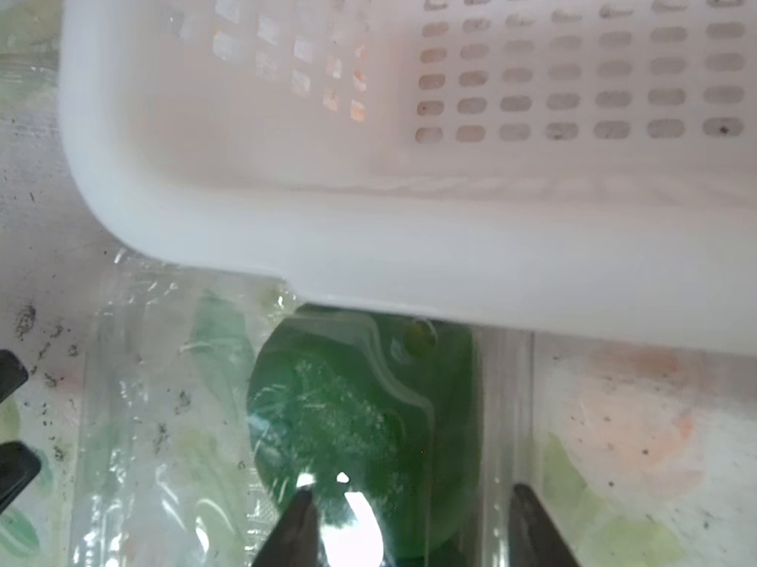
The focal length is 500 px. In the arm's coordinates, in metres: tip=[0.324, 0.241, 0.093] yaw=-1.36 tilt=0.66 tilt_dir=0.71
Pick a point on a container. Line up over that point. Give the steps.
Container: pixel (607, 49)
Going straight down, the gripper lands at: (495, 404)
Gap right in the picture ≈ 0.041 m
Gap up in the picture ≈ 0.113 m
Picture right, in the arm's axes = (cos(yaw), sin(yaw)) = (cos(-1.36), sin(-1.36)) = (0.209, -0.978)
Picture up, in the arm's axes = (-sin(yaw), cos(yaw)) = (0.978, 0.209)
Move = gap right × picture right + gap up × picture up = 0.041 × (0.209, -0.978) + 0.113 × (0.978, 0.209) = (0.119, -0.016) m
New position = tip + move = (0.324, 0.241) + (0.119, -0.016) = (0.443, 0.225) m
Distance to move = √(0.119² + (-0.016)²) = 0.120 m
Lined up already (within 0.02 m)? 0.120 ≥ 0.02, so no
